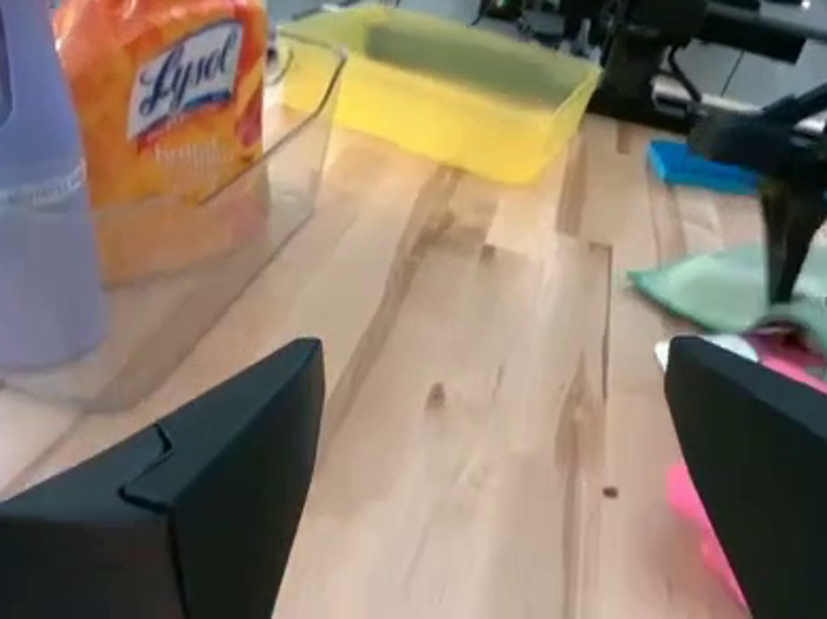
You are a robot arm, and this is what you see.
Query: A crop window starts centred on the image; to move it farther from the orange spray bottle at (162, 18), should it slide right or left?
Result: right
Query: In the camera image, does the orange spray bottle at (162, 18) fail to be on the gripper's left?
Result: no
